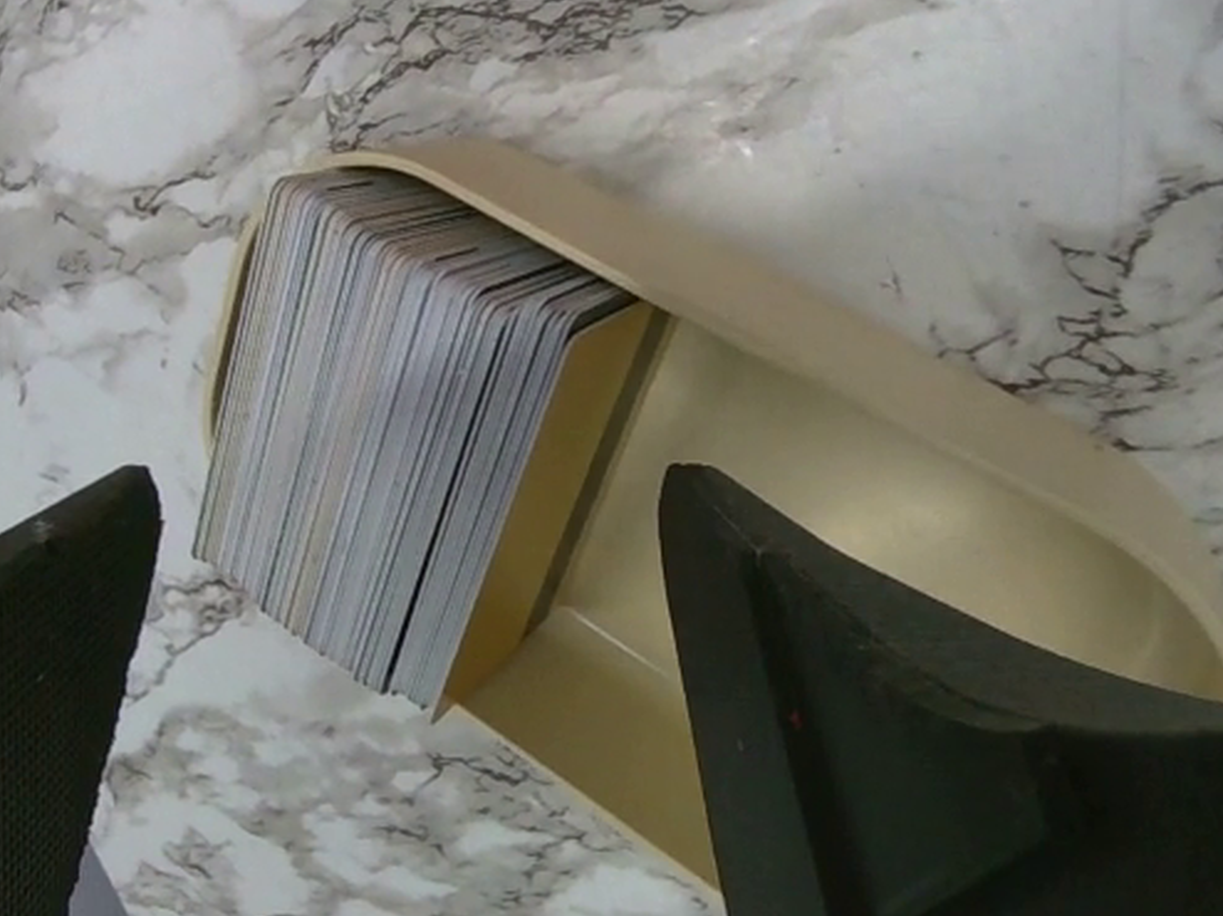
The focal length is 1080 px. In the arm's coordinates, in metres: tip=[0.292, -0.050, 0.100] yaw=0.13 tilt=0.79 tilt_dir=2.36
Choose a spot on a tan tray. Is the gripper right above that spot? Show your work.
Tan tray: at (1110, 587)
Going straight down, the gripper lands at: (508, 427)
Gap right in the picture ~ 0.089 m
Gap up in the picture ~ -0.032 m
Picture right, in the arm's axes = (cos(yaw), sin(yaw)) = (cos(0.13), sin(0.13)) = (0.992, 0.130)
Picture up, in the arm's axes = (-sin(yaw), cos(yaw)) = (-0.130, 0.992)
Move = gap right * picture right + gap up * picture up = 0.089 * (0.992, 0.130) + (-0.032) * (-0.130, 0.992) = (0.092, -0.020) m
Target = tip + move = (0.292, -0.050) + (0.092, -0.020) = (0.384, -0.070) m
Distance to move = sqrt(0.092**2 + (-0.020)**2) = 0.094 m
Lined up (within 0.02 m)? 0.094 >= 0.02, so no
